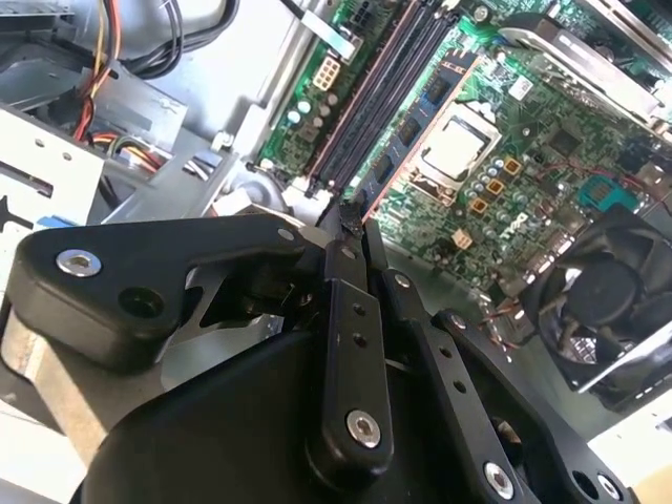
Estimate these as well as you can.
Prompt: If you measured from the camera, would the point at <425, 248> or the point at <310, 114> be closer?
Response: the point at <310, 114>

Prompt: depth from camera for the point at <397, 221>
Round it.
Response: 33 cm

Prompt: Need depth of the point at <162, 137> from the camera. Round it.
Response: 26 cm

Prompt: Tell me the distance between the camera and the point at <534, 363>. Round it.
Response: 30 cm

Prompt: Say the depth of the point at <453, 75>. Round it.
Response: 15 cm

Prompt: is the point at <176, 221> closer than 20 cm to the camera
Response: yes

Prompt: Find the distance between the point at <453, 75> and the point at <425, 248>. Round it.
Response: 21 cm

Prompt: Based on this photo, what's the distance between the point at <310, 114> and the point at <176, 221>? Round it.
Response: 22 cm

